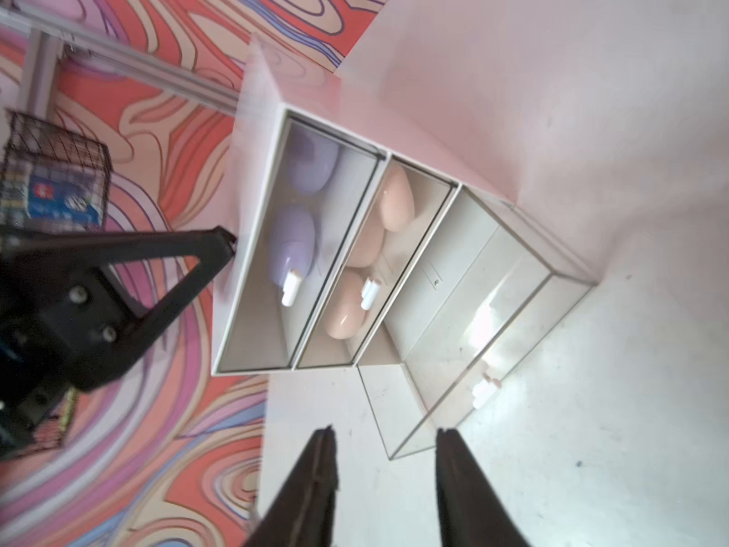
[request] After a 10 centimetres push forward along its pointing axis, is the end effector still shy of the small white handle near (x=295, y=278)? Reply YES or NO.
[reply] NO
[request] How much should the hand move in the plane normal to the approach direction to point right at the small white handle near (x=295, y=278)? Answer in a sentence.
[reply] Adjust 5.0 centimetres to the left and 1.7 centimetres up.
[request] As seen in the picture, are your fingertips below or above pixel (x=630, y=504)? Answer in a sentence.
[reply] In the picture, the fingertips are above pixel (x=630, y=504).
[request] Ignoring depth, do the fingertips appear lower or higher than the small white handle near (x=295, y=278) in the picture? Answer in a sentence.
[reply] In the picture, the fingertips appear lower than the small white handle near (x=295, y=278).
